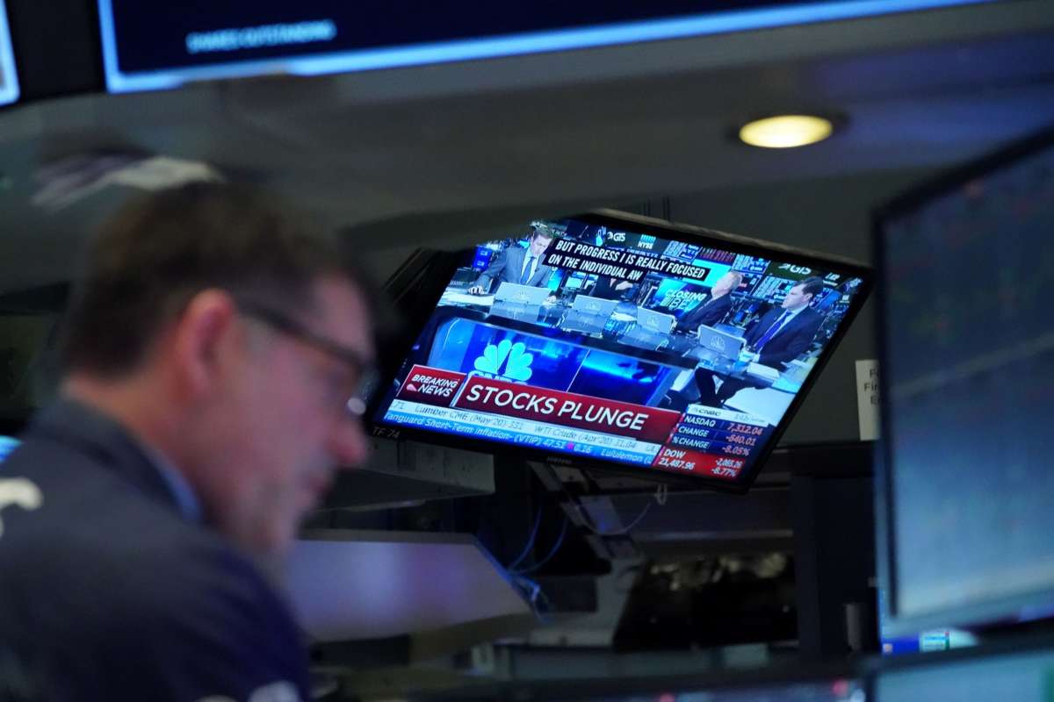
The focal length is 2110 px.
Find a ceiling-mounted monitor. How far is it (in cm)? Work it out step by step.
Location: (621, 347)
Edges: (397, 368), (844, 330)
Size in pixels = √((844 - 397)² + (368 - 330)²) = 449 px
Actual size ≈ 61.7 cm
Distance from the camera = focal length × actual size / size in pixels = 2110 × 61.7 / 449 = 289.9 cm
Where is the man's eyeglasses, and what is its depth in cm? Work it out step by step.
Location: (323, 347)
Edges: (237, 300), (372, 390)
Size in pixels = √((372 - 237)² + (390 - 300)²) = 162 px
Actual size ≈ 13.0 cm
Distance from the camera = focal length × actual size / size in pixels = 2110 × 13.0 / 162 = 169.3 cm
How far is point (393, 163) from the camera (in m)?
1.95
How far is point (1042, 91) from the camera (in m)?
1.85
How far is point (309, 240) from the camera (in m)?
1.68
